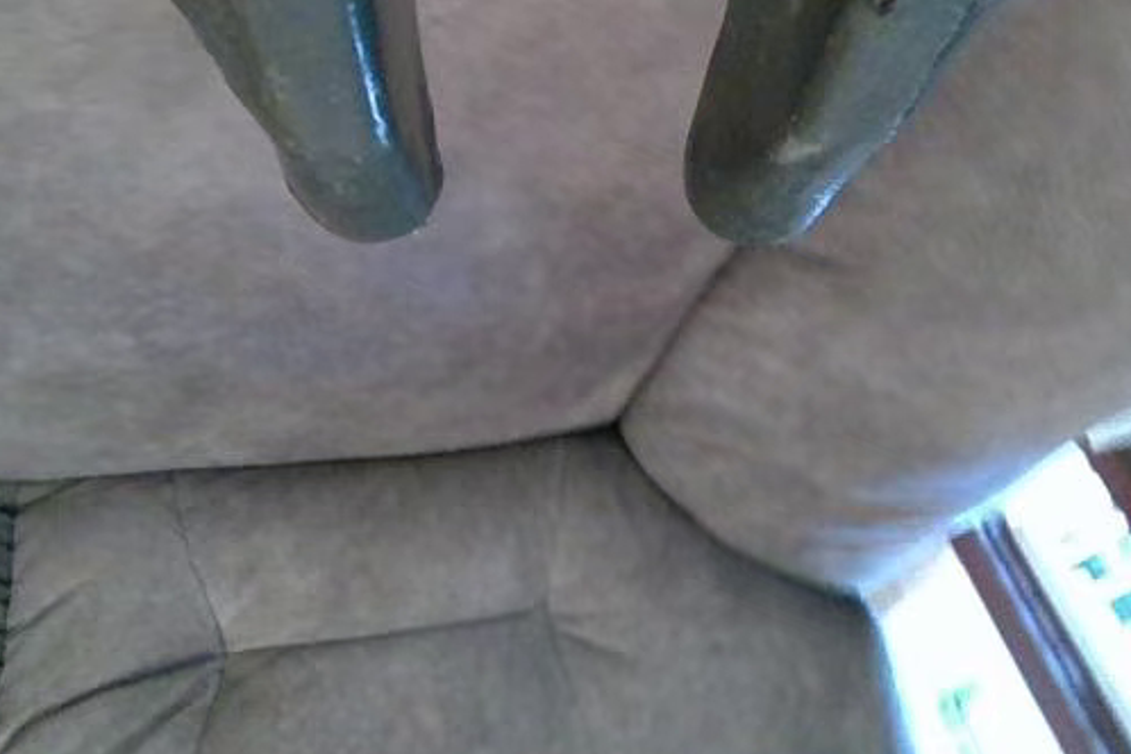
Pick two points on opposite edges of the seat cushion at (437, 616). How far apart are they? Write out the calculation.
Physical size ≈ 64.0 cm
Edge pixels: (10, 616), (866, 616)
Size in the image = 866 − 10 = 856 px
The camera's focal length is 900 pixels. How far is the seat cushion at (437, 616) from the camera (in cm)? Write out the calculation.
Depth = focal length × physical size / size in the image = 900 × 64.0 / 856 = 67.3 cm
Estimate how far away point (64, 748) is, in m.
0.571
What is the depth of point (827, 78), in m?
0.069
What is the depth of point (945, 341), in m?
0.480
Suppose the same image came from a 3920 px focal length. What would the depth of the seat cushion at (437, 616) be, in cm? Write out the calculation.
Depth = focal length × physical size / size in the image = 3920 × 64.0 / 856 = 293.1 cm
